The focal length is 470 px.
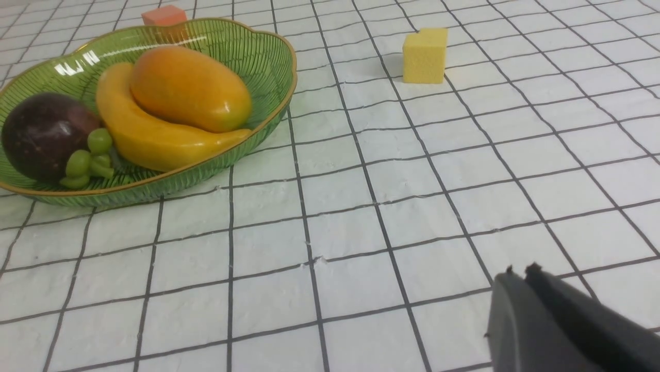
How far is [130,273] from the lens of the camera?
0.938 feet

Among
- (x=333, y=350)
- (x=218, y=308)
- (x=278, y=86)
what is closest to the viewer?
(x=333, y=350)

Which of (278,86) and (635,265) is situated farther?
(278,86)

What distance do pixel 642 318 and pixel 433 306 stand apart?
0.102 m

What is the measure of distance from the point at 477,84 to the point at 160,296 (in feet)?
1.005

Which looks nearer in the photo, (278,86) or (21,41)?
(278,86)

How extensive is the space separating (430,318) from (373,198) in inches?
3.82

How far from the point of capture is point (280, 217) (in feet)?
1.018

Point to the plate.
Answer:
[268, 104]

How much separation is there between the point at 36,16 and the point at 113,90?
0.410 meters

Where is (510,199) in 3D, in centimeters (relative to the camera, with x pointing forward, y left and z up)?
(30.3, -11.0, -0.3)

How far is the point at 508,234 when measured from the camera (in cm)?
28.1

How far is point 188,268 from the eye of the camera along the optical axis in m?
0.284

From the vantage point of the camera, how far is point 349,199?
0.316 m

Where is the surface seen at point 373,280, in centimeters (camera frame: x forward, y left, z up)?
(26.5, -1.9, -4.9)

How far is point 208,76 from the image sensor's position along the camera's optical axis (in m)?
0.358

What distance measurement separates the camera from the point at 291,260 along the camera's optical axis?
28.1cm

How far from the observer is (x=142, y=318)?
0.855 feet
